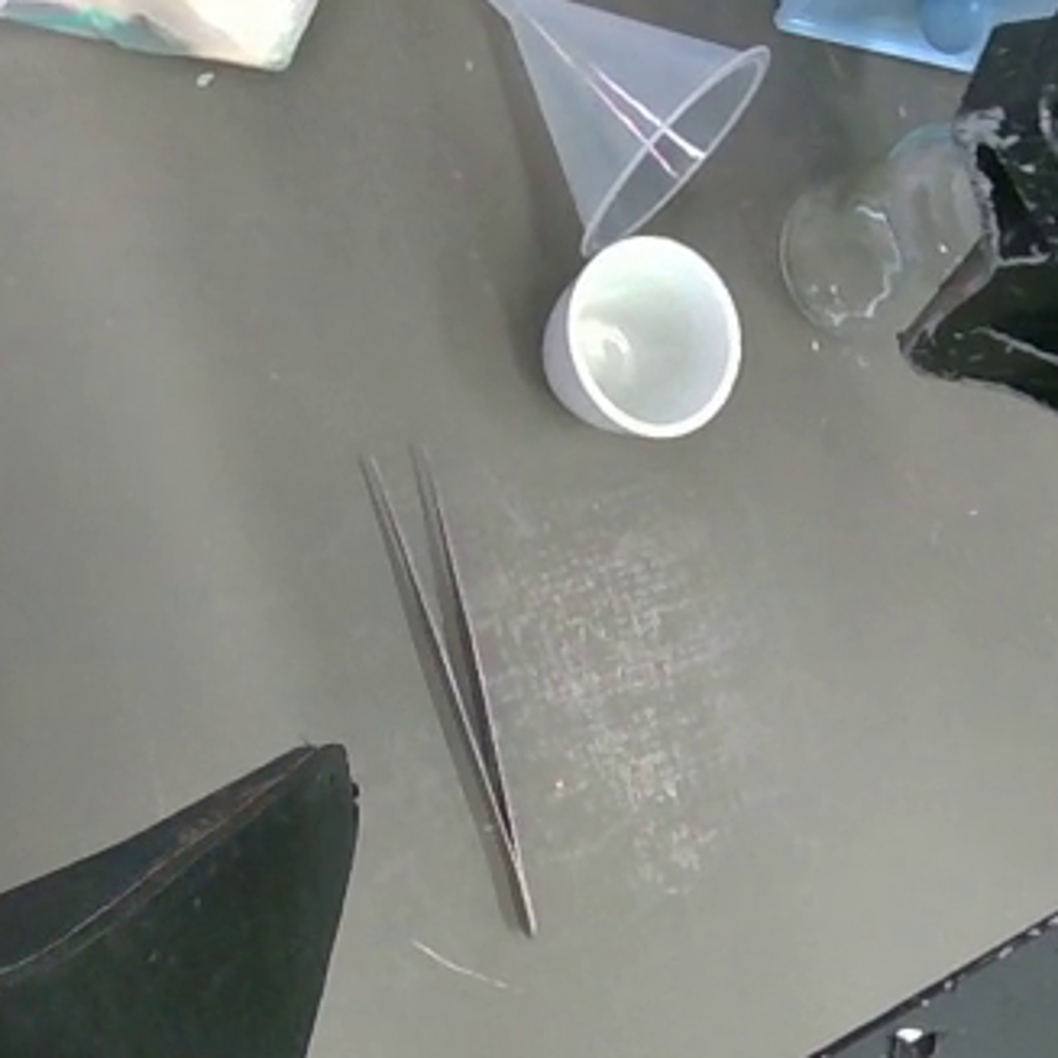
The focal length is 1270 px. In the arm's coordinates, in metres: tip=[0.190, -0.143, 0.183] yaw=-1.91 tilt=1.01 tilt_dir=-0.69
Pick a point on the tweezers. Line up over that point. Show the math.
Tweezers: pixel (461, 677)
Going straight down, the gripper lands at: (370, 725)
Error right in the picture ~ 0.023 m
Error up in the picture ~ 0.011 m
Picture right, in the arm's axes = (cos(yaw), sin(yaw)) = (cos(-1.91), sin(-1.91)) = (-0.333, -0.943)
Picture up, in the arm's axes = (-sin(yaw), cos(yaw)) = (0.943, -0.333)
Move = error right * picture right + error up * picture up = 0.023 * (-0.333, -0.943) + 0.011 * (0.943, -0.333) = (0.003, -0.025) m
Target = tip + move = (0.190, -0.143) + (0.003, -0.025) = (0.193, -0.168) m
Distance to move = sqrt(0.003**2 + (-0.025)**2) = 0.025 m
Already lined up (within 0.02 m)? 0.025 >= 0.02, so no
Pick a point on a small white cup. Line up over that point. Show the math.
Small white cup: pixel (639, 344)
Going straight down, the gripper lands at: (370, 725)
Error right in the picture ~ 0.062 m
Error up in the picture ~ 0.094 m
Picture right, in the arm's axes = (cos(yaw), sin(yaw)) = (cos(-1.91), sin(-1.91)) = (-0.333, -0.943)
Picture up, in the arm's axes = (-sin(yaw), cos(yaw)) = (0.943, -0.333)
Move = error right * picture right + error up * picture up = 0.062 * (-0.333, -0.943) + 0.094 * (0.943, -0.333) = (0.068, -0.090) m
Target = tip + move = (0.190, -0.143) + (0.068, -0.090) = (0.258, -0.233) m
Distance to move = sqrt(0.068**2 + (-0.090)**2) = 0.113 m
Already lined up (within 0.02 m)? 0.113 >= 0.02, so no
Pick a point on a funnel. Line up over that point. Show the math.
Funnel: pixel (639, 101)
Going straight down, the gripper lands at: (370, 725)
Error right in the picture ~ 0.046 m
Error up in the picture ~ 0.139 m
Picture right, in the arm's axes = (cos(yaw), sin(yaw)) = (cos(-1.91), sin(-1.91)) = (-0.333, -0.943)
Picture up, in the arm's axes = (-sin(yaw), cos(yaw)) = (0.943, -0.333)
Move = error right * picture right + error up * picture up = 0.046 * (-0.333, -0.943) + 0.139 * (0.943, -0.333) = (0.116, -0.090) m
Target = tip + move = (0.190, -0.143) + (0.116, -0.090) = (0.306, -0.233) m
Distance to move = sqrt(0.116**2 + (-0.090)**2) = 0.147 m
Already lined up (within 0.02 m)? 0.147 >= 0.02, so no
